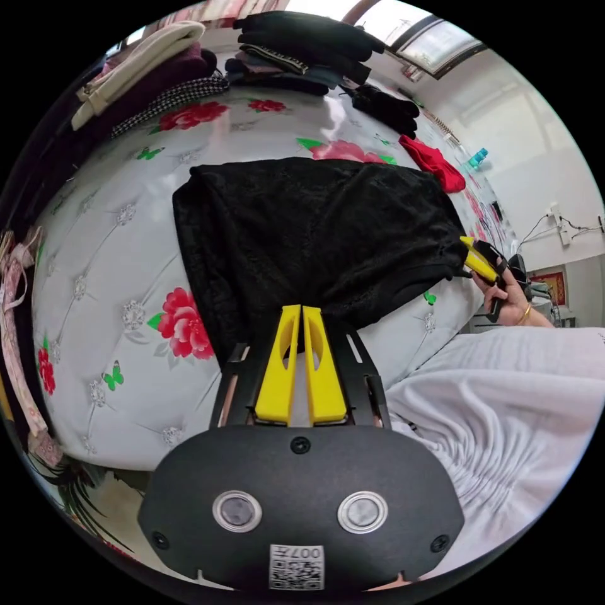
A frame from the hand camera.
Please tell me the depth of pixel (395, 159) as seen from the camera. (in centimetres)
Close to 29.4 centimeters.
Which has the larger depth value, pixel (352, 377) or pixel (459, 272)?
Looks like pixel (459, 272).
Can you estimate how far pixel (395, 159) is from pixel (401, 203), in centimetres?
Around 19.1 centimeters.
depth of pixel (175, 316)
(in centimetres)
Roughly 14.9 centimeters.
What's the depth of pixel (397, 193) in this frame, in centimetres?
Pixel (397, 193) sits about 23.8 centimeters away.
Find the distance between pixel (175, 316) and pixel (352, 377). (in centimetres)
16.9 centimeters
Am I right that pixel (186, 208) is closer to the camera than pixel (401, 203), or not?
yes
